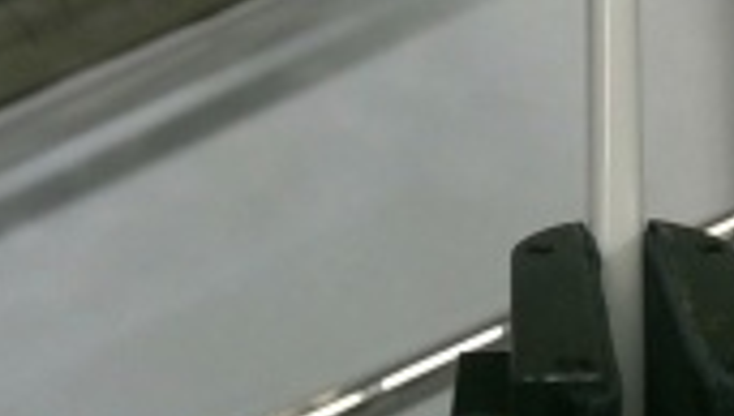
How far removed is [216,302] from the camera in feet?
0.61

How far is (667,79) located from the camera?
0.661 ft

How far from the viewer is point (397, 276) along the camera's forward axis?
18.7 centimetres

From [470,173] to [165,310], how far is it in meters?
0.07

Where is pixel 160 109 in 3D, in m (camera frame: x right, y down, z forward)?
(-0.041, -0.020, 0.205)

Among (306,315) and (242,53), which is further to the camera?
(242,53)

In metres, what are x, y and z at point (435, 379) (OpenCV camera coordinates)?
(0.014, 0.033, 0.177)

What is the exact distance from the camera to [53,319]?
0.19 m

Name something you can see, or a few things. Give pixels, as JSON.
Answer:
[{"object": "white chopstick", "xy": [611, 45]}]

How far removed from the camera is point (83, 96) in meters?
0.21

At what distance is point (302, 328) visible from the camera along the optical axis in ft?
0.60

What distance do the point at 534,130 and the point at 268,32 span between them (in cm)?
6.2

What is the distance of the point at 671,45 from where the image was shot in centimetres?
20.5

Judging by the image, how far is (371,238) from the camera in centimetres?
19.0

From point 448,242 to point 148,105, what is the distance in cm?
6.9

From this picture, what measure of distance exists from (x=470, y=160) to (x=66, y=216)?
3.17 inches

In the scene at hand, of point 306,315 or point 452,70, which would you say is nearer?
point 306,315
